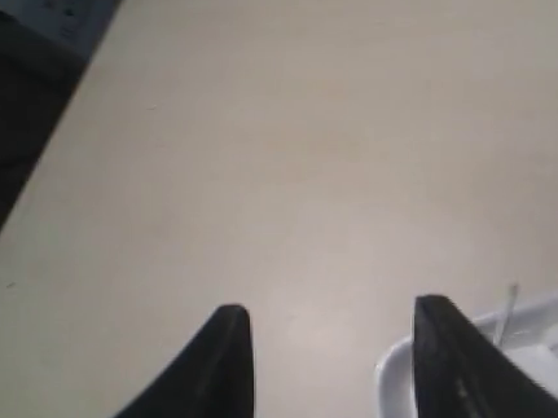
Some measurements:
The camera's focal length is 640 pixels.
is the point at column 152, row 74 nearer to camera compared to the point at column 299, row 299
Yes or no?
No.
is the point at column 552, row 9 nearer to camera compared to the point at column 328, row 137
Yes or no?
Yes.
is the point at column 453, row 225 nearer to camera compared to the point at column 95, row 382
Yes or no?
Yes.
Quick one: depth of the point at column 286, row 9?
About 59.6cm.
